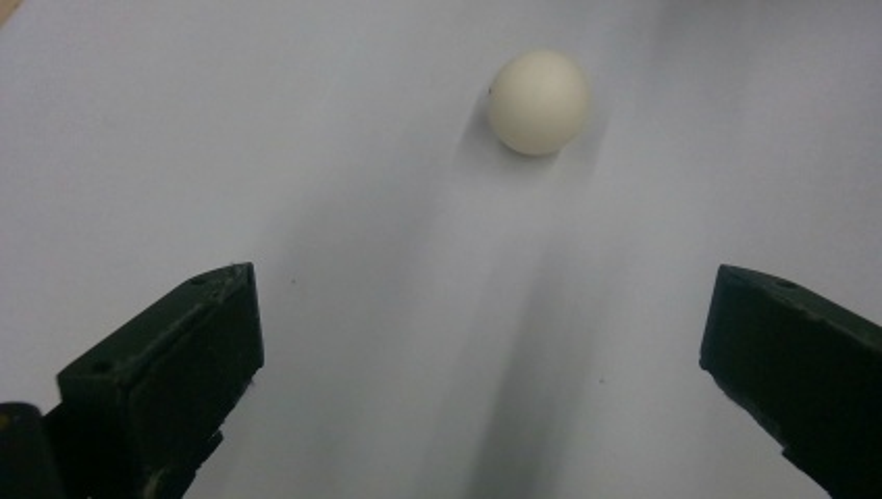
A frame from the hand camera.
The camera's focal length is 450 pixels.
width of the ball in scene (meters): 0.039
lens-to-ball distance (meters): 0.168
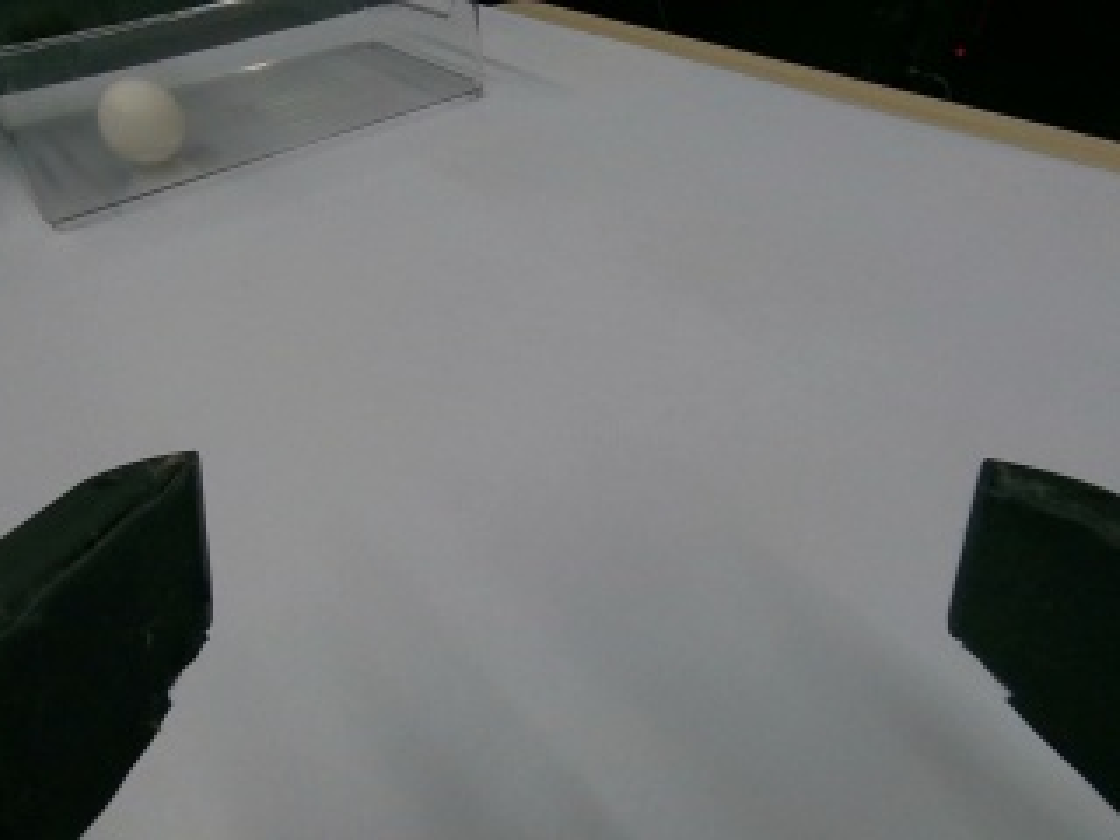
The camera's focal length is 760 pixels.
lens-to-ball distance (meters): 0.357
